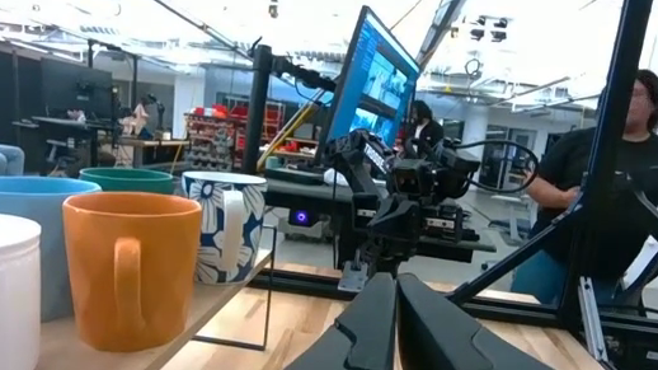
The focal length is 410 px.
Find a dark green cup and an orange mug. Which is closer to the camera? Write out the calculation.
Dark green cup: at (118, 178), depth ≈ 37.5 cm
Orange mug: at (130, 229), depth ≈ 24.9 cm
Depths: 24.9 < 37.5
Closer to the camera: orange mug
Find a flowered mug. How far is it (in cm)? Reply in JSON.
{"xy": [229, 193], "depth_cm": 37.9}
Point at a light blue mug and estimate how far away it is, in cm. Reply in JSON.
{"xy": [22, 196], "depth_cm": 26.5}
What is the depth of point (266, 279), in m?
0.635
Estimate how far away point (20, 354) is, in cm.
21.6
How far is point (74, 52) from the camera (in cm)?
421.6
